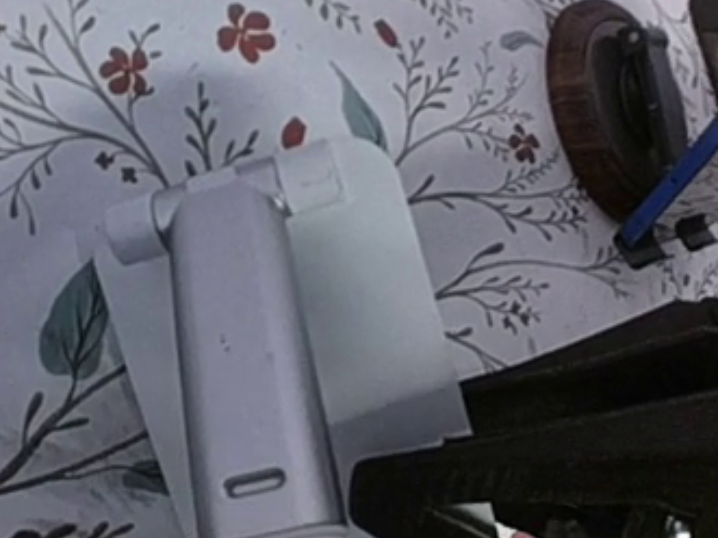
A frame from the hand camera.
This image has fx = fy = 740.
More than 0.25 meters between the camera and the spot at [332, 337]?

no

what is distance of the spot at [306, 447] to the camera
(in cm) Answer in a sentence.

The range from the camera to the spot at [306, 447] is 9.9 centimeters.

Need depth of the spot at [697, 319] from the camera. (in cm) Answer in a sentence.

From the lens, the spot at [697, 319] is about 15.2 centimeters away.

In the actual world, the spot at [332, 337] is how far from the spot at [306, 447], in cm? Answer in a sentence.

The spot at [332, 337] and the spot at [306, 447] sit about 4.9 centimeters from each other.

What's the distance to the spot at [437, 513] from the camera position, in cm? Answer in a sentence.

Looking through the camera, the spot at [437, 513] is about 14.0 centimeters away.

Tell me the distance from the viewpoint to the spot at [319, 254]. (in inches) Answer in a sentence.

From the lens, the spot at [319, 254] is about 5.6 inches away.

